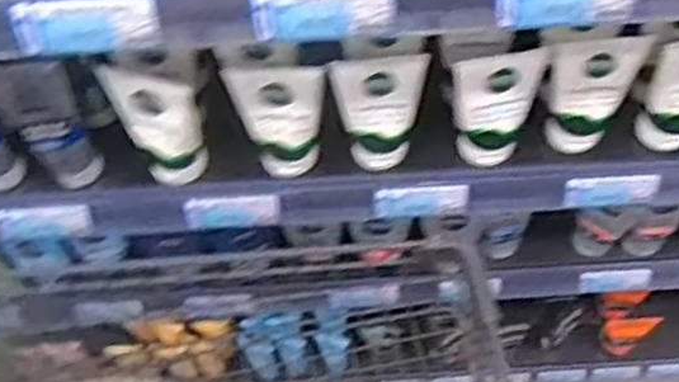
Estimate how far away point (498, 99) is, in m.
0.721
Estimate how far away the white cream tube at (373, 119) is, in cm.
73.5
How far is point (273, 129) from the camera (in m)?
0.717
